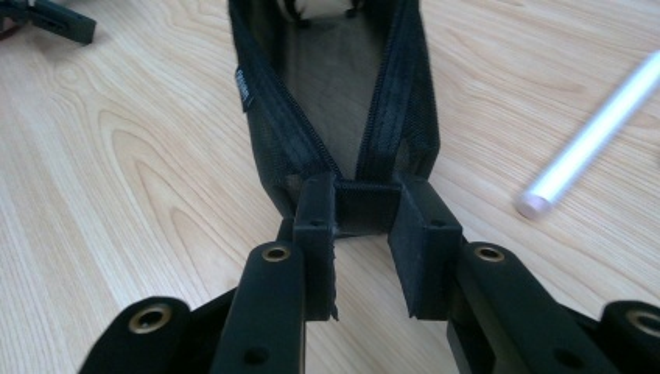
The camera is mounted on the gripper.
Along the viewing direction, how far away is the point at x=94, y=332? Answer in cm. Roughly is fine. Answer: 16 cm
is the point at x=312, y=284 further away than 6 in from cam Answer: nope
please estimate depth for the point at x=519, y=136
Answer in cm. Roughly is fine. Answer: 19 cm
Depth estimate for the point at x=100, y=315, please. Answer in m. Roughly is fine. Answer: 0.16 m
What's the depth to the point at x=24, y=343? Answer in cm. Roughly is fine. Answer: 16 cm
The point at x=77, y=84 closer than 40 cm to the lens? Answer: yep
